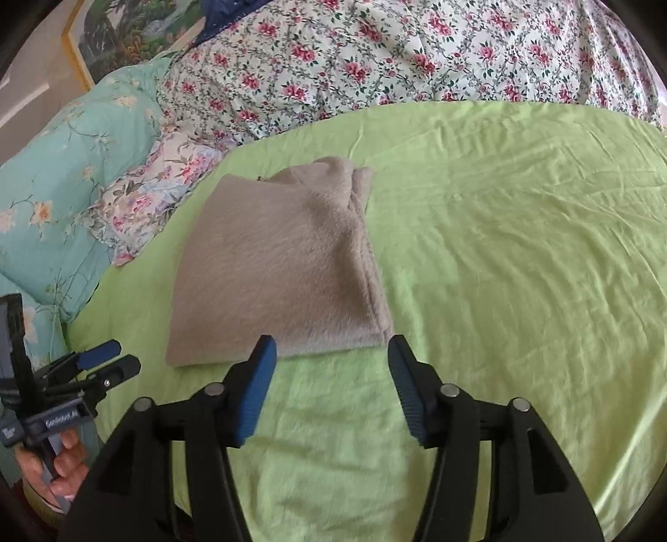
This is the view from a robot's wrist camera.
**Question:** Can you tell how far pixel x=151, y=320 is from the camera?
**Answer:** 31.4 centimeters

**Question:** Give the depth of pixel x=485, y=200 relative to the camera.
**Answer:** 24.1 centimeters

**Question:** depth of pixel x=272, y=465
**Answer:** 14.4 centimeters

